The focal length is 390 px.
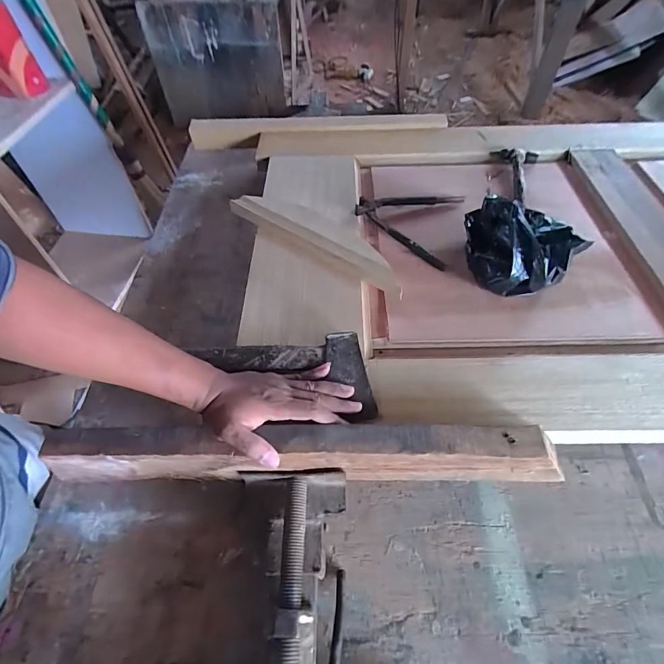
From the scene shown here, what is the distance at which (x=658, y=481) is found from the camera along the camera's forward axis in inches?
21.11

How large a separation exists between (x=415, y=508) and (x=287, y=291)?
37.5cm

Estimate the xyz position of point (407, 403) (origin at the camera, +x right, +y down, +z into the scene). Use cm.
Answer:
(9.9, 9.3, 51.6)

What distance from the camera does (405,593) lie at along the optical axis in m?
0.470

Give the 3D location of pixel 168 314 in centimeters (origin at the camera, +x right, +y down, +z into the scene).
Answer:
(-31.2, -3.3, 75.0)

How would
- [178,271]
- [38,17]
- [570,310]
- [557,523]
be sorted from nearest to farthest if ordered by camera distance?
[557,523], [570,310], [178,271], [38,17]

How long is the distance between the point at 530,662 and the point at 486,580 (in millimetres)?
81

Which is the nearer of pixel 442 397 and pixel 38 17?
pixel 442 397

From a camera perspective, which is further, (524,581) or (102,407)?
(102,407)

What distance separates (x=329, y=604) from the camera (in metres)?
0.466

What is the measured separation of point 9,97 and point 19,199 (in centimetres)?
88.6

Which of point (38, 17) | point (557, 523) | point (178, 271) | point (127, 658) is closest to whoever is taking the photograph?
point (127, 658)

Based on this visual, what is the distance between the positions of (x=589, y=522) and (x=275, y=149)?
0.975 metres

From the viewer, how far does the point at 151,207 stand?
75.41 inches

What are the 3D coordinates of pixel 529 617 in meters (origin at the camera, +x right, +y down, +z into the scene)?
(0.227, 0.328, 0.454)

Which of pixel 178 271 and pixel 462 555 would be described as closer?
pixel 462 555

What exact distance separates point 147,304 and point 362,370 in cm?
46.9

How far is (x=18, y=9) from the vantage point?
4.447 ft

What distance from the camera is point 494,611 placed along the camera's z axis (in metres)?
0.458

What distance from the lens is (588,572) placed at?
0.476 metres

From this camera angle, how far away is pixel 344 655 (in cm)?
43.8

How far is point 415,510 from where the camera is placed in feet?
1.715

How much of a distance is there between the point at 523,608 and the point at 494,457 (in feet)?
0.606
